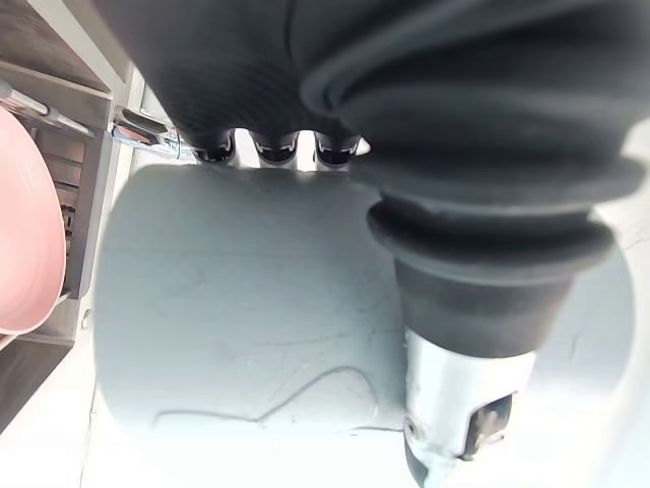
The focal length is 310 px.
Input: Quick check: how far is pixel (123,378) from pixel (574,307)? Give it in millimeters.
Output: About 128 millimeters.
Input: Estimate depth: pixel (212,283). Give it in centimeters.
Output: 8.6 centimeters.
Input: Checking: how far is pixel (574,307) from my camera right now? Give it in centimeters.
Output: About 8.8 centimeters.
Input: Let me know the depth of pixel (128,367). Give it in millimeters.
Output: Around 84 millimeters.
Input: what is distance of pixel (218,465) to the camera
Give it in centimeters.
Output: Roughly 9.2 centimeters from the viewpoint.
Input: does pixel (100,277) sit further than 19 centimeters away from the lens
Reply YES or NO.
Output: NO
